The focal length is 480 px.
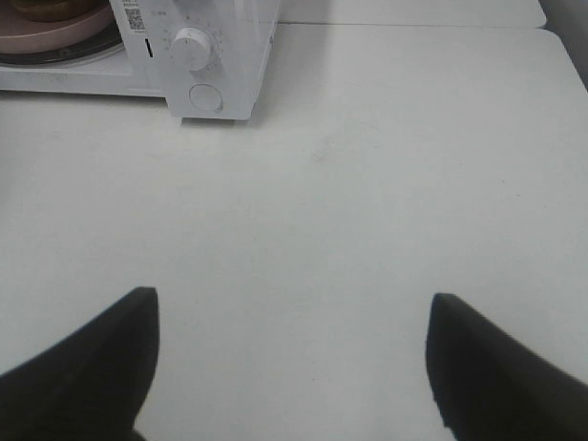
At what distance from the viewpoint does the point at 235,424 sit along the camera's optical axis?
0.350 m

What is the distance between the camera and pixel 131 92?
1.798 ft

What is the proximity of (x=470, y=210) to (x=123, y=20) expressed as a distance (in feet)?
1.254

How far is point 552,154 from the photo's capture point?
50.1cm

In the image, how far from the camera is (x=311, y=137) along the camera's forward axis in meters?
0.533

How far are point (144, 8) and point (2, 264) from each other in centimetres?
26.9

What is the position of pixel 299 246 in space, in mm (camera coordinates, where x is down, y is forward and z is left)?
(24, 441, -5)

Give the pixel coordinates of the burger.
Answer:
(51, 3)

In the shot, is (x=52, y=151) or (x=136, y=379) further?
(x=52, y=151)

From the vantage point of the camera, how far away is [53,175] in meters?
0.512

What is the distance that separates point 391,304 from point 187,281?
178 millimetres

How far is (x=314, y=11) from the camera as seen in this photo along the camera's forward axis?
702mm

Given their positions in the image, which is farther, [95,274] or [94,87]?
[94,87]

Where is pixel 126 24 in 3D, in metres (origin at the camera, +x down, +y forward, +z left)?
(-0.192, 0.463, 0.163)

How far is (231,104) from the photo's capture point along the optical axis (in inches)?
20.35

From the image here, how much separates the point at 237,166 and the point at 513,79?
14.09 inches

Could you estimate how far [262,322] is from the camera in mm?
396

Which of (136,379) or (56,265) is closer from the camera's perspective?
(136,379)
